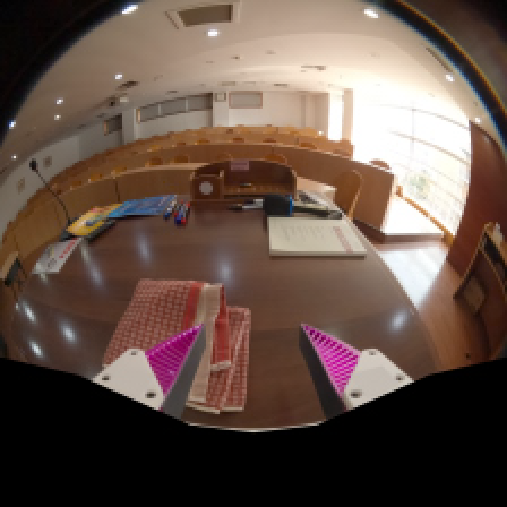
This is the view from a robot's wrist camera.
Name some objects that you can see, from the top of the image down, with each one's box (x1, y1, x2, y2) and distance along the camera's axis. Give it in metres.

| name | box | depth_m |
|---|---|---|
| wooden chair | [265, 154, 287, 165] | 2.539 |
| wooden chair | [145, 156, 163, 167] | 3.014 |
| wooden desk organizer | [190, 161, 297, 201] | 0.761 |
| wooden chair | [333, 170, 364, 220] | 1.839 |
| black microphone | [263, 195, 342, 220] | 0.607 |
| blue magazine | [109, 195, 177, 220] | 0.724 |
| white notebook | [267, 217, 367, 256] | 0.511 |
| red patterned cloth | [104, 281, 251, 414] | 0.269 |

